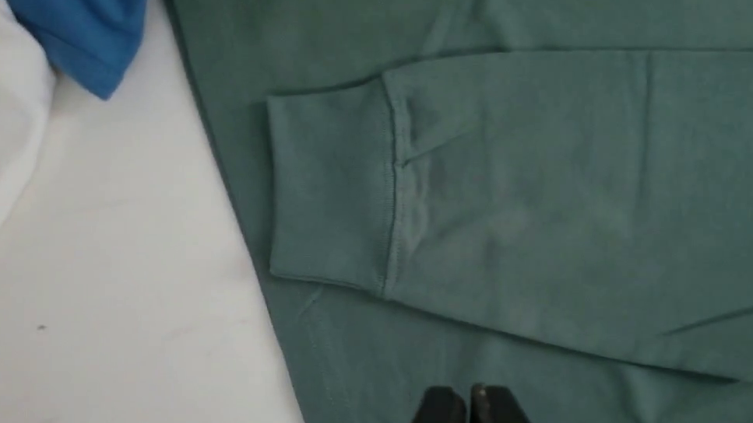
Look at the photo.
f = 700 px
1. Direction check: does moving the ribbed cuff to the cloth at pixel 632,158 mean going left or right in the image?
Right
2. The gripper's maximum opening is 2 cm. Is the ribbed cuff narrow enough to go between the fingers? True or false?
False
